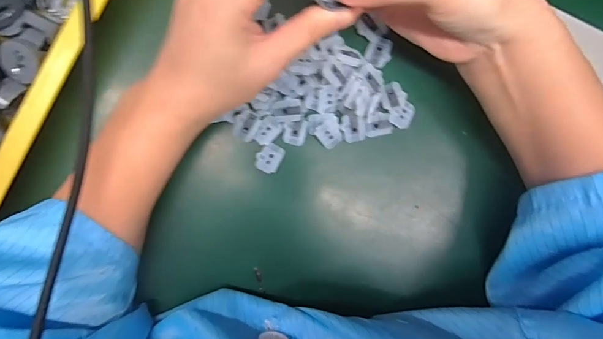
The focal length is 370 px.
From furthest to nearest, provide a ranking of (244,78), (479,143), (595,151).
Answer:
(479,143) > (595,151) > (244,78)

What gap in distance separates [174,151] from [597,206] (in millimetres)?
253

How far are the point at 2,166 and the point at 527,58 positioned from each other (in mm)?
319

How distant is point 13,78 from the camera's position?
0.747ft

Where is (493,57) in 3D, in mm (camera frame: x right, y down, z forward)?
(109, -64, 221)

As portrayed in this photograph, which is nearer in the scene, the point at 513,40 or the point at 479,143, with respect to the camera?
the point at 513,40

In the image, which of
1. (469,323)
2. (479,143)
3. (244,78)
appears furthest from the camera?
(479,143)

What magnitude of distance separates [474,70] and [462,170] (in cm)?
9.0

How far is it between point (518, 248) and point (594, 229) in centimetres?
4.3

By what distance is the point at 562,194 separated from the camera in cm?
24.5

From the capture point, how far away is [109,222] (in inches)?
8.12

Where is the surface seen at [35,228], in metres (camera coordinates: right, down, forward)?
(-0.149, 0.033, 0.197)

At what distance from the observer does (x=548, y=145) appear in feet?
0.788

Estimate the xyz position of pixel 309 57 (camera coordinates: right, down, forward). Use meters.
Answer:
(0.005, -0.078, 0.258)

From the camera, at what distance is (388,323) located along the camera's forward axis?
24.1 cm

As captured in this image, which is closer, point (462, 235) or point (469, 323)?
point (469, 323)

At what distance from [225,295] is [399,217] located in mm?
146

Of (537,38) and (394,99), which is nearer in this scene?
(537,38)

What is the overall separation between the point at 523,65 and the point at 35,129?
0.295 meters

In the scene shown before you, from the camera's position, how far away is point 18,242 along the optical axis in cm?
19.0

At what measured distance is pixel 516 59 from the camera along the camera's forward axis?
21.8 cm

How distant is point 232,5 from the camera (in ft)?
0.555

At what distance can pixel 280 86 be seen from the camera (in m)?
0.266
